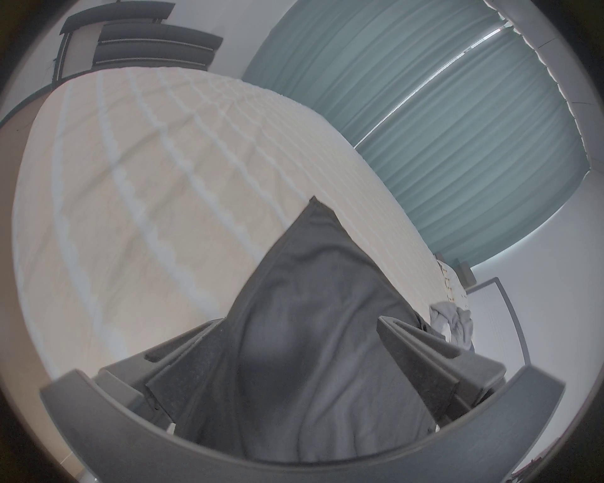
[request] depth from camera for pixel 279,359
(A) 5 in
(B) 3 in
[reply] (A)
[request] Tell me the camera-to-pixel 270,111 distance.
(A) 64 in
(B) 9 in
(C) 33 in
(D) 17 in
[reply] (D)
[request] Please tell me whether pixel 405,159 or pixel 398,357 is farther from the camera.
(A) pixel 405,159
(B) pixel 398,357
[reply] (A)
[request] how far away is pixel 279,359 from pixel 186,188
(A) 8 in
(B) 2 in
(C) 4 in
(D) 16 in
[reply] (A)
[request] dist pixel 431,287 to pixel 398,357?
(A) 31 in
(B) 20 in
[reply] (A)
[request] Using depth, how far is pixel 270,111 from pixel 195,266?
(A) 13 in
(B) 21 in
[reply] (B)
